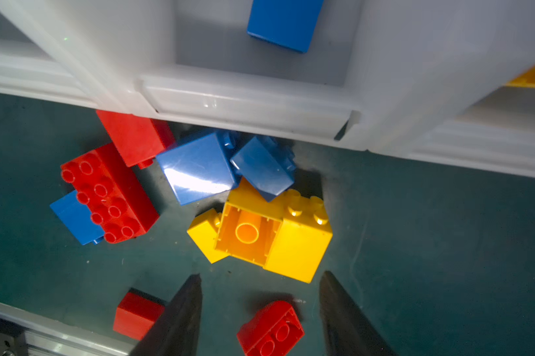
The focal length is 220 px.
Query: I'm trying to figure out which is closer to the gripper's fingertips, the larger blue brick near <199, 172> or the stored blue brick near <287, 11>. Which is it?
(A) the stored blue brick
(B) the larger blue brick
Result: (B)
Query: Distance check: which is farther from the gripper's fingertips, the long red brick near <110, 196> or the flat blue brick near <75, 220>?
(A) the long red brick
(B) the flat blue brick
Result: (B)
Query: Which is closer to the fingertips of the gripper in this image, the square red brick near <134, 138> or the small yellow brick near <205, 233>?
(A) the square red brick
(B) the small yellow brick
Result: (B)
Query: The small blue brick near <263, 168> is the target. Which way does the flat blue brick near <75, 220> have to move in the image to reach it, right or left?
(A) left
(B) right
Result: (B)
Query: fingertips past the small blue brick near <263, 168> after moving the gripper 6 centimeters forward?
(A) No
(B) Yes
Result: (B)
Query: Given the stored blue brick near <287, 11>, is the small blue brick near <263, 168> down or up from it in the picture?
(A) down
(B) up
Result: (A)
